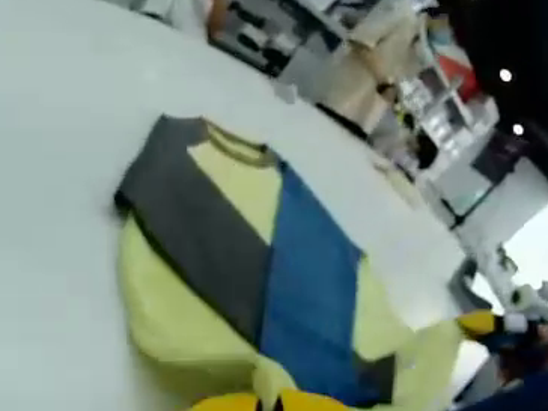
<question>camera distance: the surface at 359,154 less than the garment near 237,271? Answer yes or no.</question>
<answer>no</answer>
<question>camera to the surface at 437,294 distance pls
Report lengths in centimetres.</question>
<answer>Roughly 62.6 centimetres.</answer>
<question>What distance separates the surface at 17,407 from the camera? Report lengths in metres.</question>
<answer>0.088 metres or so.</answer>
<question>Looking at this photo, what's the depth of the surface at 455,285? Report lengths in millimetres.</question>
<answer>Approximately 747 millimetres.</answer>
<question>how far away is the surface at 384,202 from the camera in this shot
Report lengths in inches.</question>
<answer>It's about 34.8 inches away.</answer>
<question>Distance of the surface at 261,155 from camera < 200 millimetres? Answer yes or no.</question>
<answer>no</answer>
